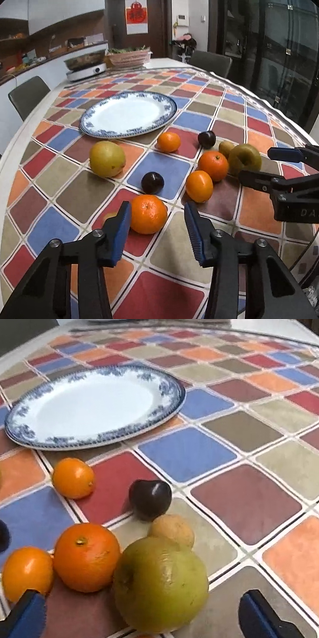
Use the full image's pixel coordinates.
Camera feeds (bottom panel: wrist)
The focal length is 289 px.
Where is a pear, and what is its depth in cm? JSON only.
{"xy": [160, 584], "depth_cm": 12.3}
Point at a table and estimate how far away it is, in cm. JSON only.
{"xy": [302, 471], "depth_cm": 23.0}
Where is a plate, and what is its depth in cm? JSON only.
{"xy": [92, 411], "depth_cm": 31.6}
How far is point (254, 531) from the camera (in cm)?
19.0
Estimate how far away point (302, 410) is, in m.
0.307
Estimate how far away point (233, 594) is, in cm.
16.0
